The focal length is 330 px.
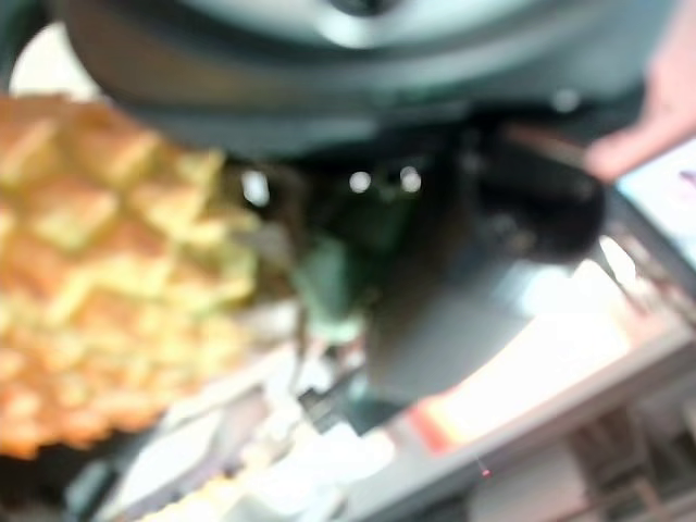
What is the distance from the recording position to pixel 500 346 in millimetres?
65

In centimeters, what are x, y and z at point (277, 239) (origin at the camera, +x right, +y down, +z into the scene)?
(-2.5, -1.0, 9.5)

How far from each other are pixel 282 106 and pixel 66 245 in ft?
0.241

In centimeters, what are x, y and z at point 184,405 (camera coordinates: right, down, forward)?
(-7.8, 5.7, 14.3)

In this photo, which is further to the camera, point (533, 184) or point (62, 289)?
point (62, 289)

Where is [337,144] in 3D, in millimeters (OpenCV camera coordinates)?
(-5, -24, 61)

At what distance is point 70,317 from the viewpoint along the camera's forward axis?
0.089 metres

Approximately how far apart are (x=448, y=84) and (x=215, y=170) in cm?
6.8

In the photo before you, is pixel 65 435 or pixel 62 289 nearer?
pixel 62 289

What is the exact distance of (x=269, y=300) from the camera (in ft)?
0.351

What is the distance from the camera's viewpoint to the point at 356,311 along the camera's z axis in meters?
0.094

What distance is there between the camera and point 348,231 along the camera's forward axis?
3.54 inches

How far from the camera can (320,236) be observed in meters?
0.092

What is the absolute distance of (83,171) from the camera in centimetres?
8.4

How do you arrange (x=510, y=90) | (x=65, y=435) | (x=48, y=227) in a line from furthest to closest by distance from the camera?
(x=65, y=435), (x=48, y=227), (x=510, y=90)

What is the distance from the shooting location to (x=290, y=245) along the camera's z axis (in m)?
0.093

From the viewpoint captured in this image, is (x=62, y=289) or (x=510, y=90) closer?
(x=510, y=90)

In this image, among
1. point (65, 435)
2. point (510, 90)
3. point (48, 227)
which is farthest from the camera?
point (65, 435)

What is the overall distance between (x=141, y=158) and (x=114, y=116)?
0.013 metres

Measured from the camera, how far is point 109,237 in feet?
0.281

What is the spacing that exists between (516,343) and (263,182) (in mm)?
76

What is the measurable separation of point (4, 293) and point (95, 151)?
4.2 cm

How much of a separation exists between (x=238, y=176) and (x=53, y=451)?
15.0 cm
